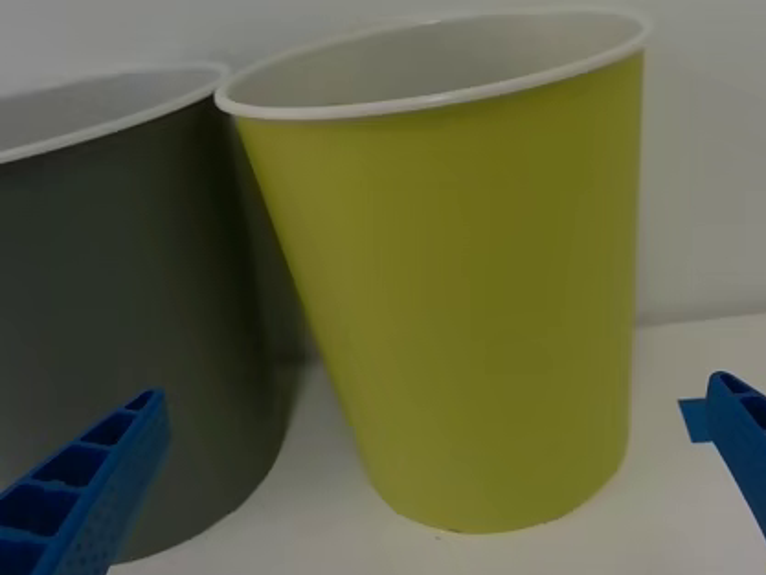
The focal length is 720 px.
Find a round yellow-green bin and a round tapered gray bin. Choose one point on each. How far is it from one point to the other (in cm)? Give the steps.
Round yellow-green bin: pixel (463, 247), depth ~ 28.8 cm
Round tapered gray bin: pixel (123, 234), depth ~ 31.5 cm
Difference in the image plane ~ 14.8 cm
Depth difference = 31.5 - 28.8 = 2.7 cm
Distance = sqrt(difference in the image plane**2 + depth difference**2) = sqrt(14.8**2 + 2.7**2) = 15.0 cm
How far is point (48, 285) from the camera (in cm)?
30.5
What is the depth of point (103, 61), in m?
0.46
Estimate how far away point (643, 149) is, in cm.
45.9
